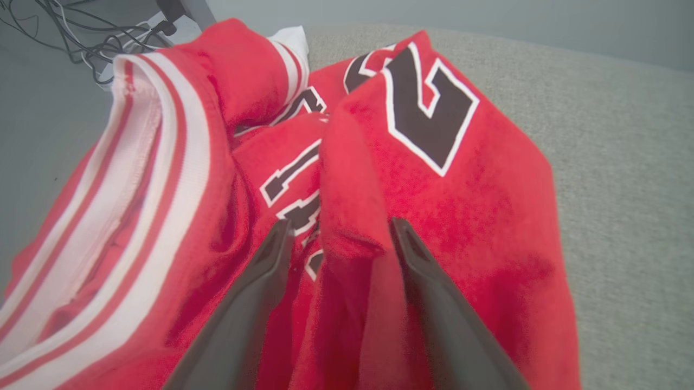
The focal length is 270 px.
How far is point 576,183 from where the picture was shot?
14.0cm

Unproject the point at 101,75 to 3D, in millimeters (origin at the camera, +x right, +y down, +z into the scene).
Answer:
(-769, -415, 789)

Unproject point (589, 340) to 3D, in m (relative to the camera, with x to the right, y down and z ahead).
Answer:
(0.107, 0.059, 0.113)

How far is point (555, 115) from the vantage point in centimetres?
15.9

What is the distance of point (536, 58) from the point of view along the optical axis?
180 millimetres

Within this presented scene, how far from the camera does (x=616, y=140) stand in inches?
5.88

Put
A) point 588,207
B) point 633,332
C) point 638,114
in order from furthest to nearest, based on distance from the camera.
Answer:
1. point 638,114
2. point 588,207
3. point 633,332

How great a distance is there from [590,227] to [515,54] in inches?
5.07

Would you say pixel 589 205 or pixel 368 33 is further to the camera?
pixel 368 33

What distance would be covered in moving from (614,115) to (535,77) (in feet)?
0.169

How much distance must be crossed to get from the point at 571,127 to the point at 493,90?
0.050m

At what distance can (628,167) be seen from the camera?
0.466ft

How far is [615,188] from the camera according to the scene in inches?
5.42

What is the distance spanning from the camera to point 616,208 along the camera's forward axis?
0.134 metres

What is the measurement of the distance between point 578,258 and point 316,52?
208 millimetres

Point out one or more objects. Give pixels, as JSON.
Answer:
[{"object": "jersey", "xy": [461, 216]}]

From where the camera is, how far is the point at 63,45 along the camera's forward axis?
854 millimetres

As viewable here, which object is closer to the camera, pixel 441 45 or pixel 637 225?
pixel 637 225
